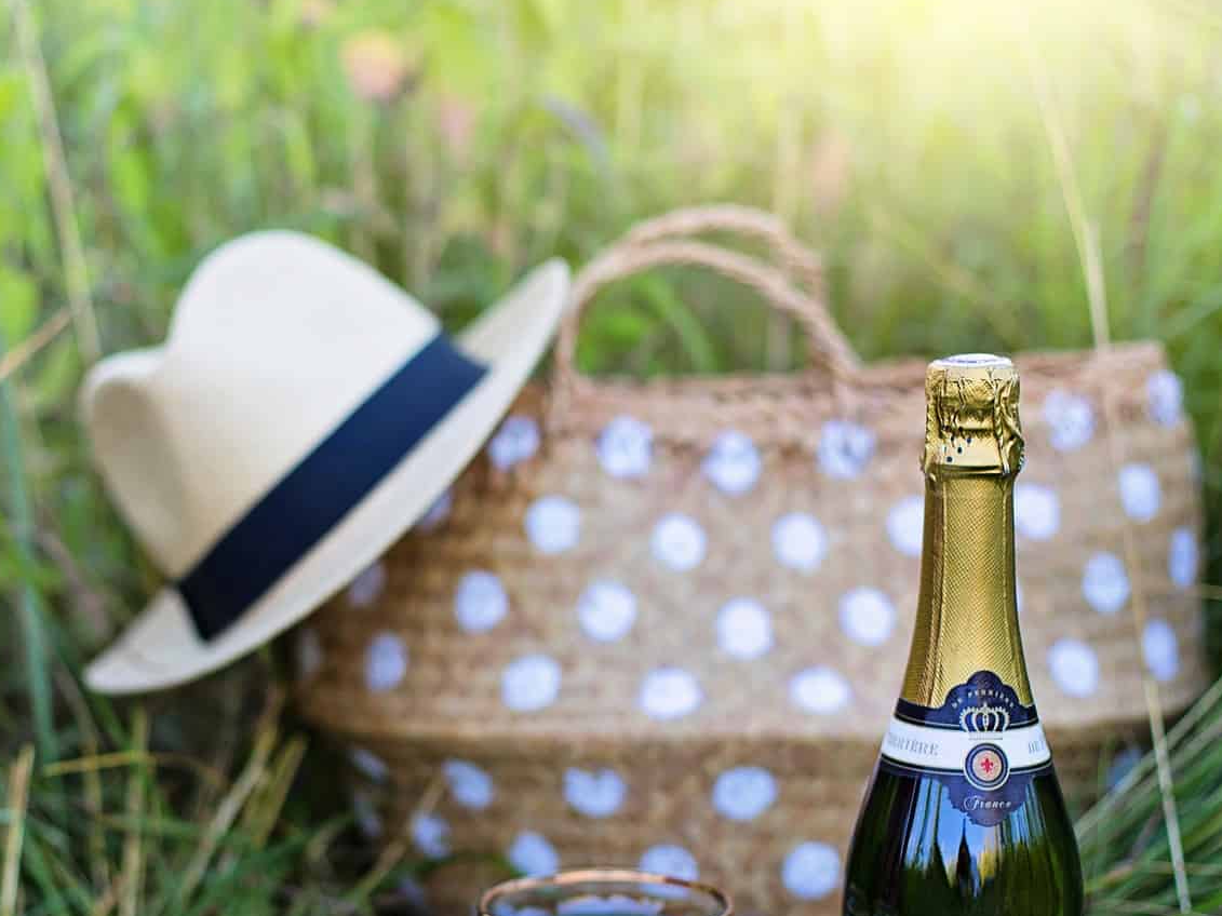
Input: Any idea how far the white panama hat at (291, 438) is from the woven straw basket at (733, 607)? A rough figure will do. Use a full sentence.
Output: In the real scene, the white panama hat at (291, 438) and the woven straw basket at (733, 607) are separated by 0.2 m, point to point.
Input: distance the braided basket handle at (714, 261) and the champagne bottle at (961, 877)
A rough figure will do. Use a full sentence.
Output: Between the braided basket handle at (714, 261) and the champagne bottle at (961, 877), the distance is 0.3 m.
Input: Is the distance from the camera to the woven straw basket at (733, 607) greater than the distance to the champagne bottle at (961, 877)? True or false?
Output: True
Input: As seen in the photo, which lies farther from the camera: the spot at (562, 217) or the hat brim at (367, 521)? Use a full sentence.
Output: Of the spot at (562, 217) and the hat brim at (367, 521), the more distant from the viewpoint is the spot at (562, 217).
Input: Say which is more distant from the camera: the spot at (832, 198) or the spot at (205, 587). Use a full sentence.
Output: Of the spot at (832, 198) and the spot at (205, 587), the one sitting further away is the spot at (832, 198).
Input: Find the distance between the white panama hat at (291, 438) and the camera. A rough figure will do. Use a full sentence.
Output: The distance between the lens and the white panama hat at (291, 438) is 1.2 m.
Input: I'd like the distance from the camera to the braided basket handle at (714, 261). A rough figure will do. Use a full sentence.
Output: From the lens, the braided basket handle at (714, 261) is about 1.2 m away.
